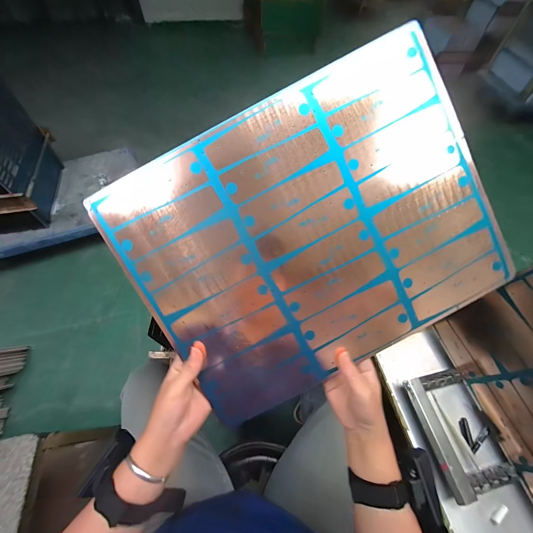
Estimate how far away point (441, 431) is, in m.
0.462
